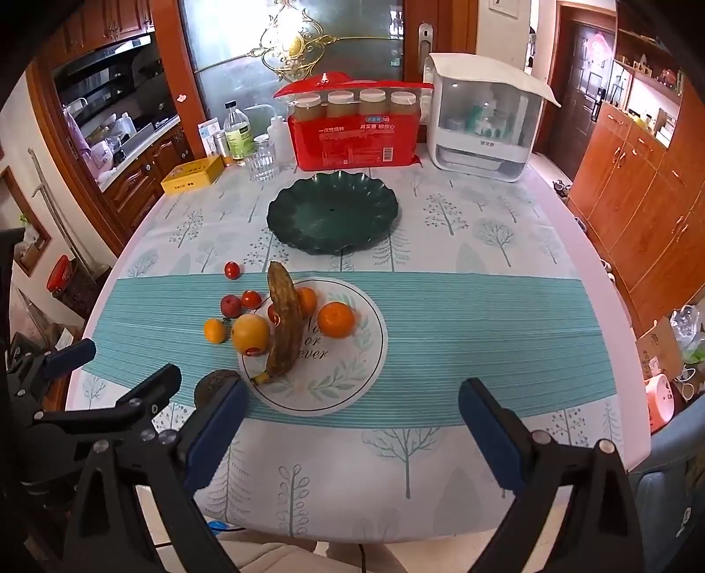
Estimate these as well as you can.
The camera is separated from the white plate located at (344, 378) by 0.322 m.
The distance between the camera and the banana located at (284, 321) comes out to 0.313 m.
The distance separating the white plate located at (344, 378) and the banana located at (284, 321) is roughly 0.101 m.
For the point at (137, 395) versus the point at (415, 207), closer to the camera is the point at (137, 395).
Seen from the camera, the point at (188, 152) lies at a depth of 1.542 m.
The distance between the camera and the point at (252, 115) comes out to 0.574 m.
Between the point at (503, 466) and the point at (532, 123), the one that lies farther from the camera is the point at (532, 123).
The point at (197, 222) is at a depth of 0.519 m.
